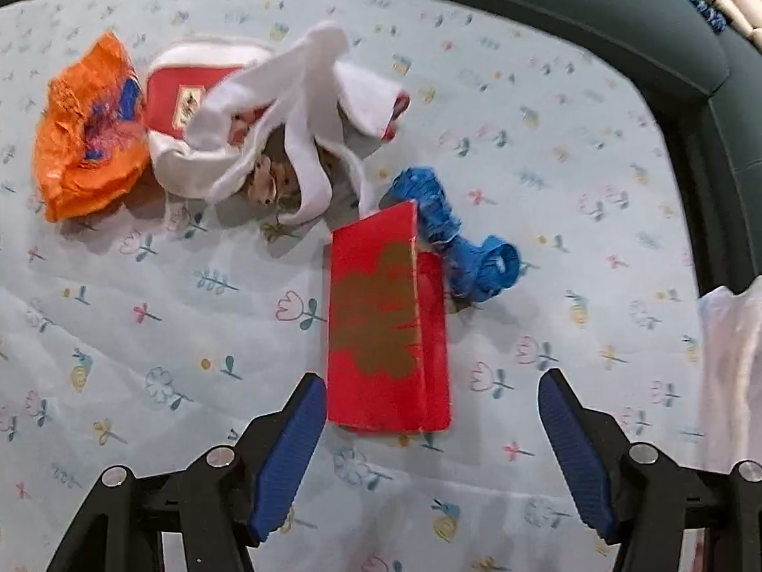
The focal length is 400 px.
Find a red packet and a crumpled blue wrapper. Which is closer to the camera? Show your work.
Red packet: pixel (387, 324), depth ~ 15.5 cm
Crumpled blue wrapper: pixel (461, 247), depth ~ 18.6 cm
Compare the depths: 15.5 < 18.6
Closer to the camera: red packet
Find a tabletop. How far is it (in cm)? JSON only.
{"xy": [106, 343], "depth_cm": 14.7}
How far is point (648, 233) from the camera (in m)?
0.253
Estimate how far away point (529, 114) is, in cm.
26.5
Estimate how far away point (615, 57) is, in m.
0.648
